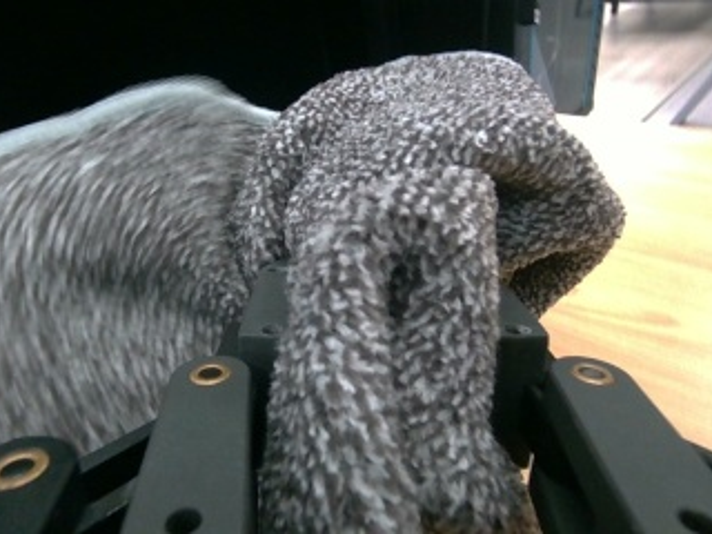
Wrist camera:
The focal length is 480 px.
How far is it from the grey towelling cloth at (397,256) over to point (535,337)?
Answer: The real-world distance between the grey towelling cloth at (397,256) and point (535,337) is approximately 26 mm.
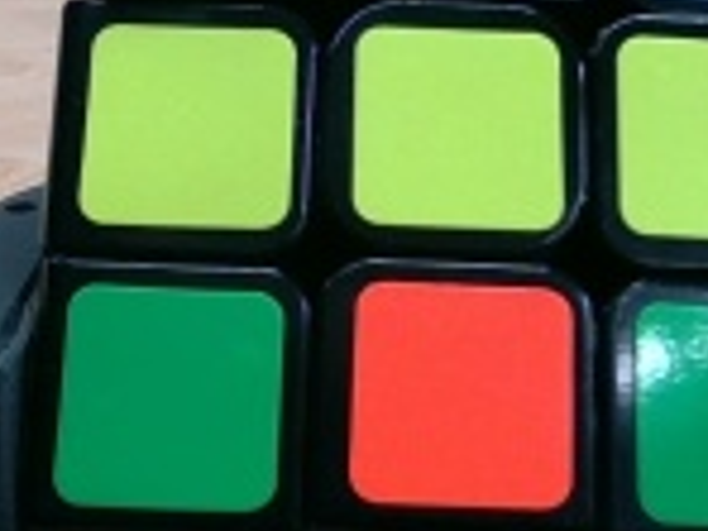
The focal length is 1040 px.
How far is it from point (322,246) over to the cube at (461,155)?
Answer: The real-world distance between point (322,246) and the cube at (461,155) is approximately 13 mm.
